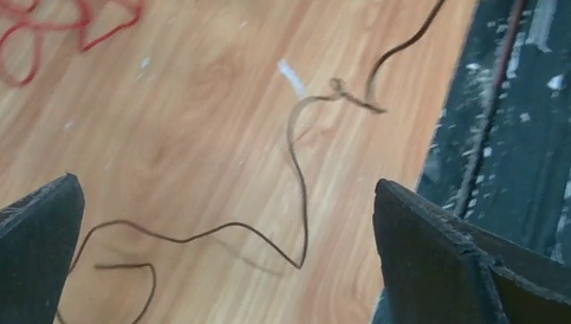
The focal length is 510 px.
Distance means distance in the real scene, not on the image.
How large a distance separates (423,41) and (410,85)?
0.132ft

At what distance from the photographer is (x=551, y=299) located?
0.246ft

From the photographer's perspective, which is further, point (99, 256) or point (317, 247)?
point (317, 247)

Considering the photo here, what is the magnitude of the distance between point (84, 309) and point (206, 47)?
0.196 meters

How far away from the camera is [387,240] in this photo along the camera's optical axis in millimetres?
141

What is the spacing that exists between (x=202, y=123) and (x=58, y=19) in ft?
0.433

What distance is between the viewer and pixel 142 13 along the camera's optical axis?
1.197 ft

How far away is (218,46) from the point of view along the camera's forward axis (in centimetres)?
37.0

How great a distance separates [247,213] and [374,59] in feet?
0.502

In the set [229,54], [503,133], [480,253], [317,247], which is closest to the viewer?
[480,253]

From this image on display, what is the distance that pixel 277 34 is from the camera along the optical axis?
0.382 metres

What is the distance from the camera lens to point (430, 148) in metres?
0.387

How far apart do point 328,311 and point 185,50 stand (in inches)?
8.06

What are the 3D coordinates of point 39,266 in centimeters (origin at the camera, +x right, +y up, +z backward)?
(-5.6, -2.4, -11.3)

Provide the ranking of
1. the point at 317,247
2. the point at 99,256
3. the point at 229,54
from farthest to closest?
the point at 229,54, the point at 317,247, the point at 99,256

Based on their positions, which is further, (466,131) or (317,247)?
(466,131)

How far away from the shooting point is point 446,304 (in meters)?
0.106

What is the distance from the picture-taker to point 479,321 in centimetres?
9.3

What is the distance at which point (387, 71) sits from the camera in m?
0.391

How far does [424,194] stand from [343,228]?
0.068 meters

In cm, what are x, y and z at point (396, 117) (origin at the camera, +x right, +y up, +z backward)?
(8.0, 3.3, -38.3)

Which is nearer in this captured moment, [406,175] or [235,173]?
[235,173]

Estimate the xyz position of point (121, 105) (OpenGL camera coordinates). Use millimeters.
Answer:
(-115, 39, -344)
